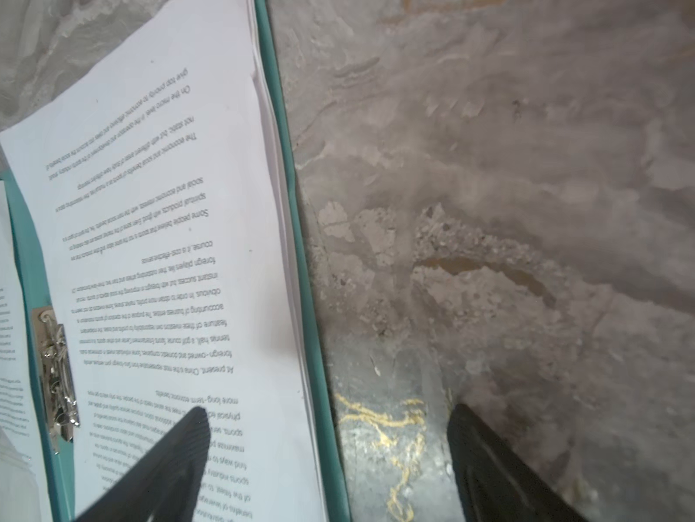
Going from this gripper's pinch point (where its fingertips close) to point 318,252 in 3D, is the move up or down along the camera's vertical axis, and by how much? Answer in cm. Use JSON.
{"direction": "up", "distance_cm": 5.2}

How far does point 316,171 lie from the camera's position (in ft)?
0.367

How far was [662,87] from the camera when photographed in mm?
75

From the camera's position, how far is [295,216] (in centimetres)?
11.7

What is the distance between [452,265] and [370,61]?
0.071 metres

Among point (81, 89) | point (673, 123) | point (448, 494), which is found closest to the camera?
point (673, 123)

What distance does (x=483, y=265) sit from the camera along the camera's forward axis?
0.093 meters

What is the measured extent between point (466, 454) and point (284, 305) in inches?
3.13

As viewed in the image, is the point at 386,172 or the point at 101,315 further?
the point at 101,315

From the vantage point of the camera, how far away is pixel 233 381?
136 millimetres

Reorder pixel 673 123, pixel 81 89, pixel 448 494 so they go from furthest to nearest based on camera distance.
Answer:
1. pixel 81 89
2. pixel 448 494
3. pixel 673 123

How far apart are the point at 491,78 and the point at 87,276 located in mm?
235

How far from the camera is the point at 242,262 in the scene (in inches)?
5.06

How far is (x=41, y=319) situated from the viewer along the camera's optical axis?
0.675ft

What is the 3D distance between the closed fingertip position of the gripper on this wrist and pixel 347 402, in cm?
2.2

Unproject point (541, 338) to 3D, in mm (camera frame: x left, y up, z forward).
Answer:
(-56, -21, 89)

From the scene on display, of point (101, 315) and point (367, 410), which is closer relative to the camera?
point (367, 410)

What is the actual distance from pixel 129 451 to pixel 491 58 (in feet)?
0.849

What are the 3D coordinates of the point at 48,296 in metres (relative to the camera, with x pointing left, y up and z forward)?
(0.219, -0.024, 0.199)

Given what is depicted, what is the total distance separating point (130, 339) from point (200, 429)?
115mm

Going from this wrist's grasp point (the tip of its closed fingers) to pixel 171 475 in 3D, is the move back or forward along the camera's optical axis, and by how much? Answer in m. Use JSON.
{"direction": "back", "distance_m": 0.025}

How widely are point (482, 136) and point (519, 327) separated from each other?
0.179ft

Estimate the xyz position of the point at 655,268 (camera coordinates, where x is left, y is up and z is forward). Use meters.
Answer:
(-0.077, -0.002, 0.078)

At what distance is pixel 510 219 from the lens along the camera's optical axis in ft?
0.293

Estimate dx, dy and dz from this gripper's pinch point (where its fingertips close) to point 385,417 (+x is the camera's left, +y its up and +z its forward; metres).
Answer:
(-0.021, -0.005, 0.015)

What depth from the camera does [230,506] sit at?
0.473 feet

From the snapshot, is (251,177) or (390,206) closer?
(390,206)
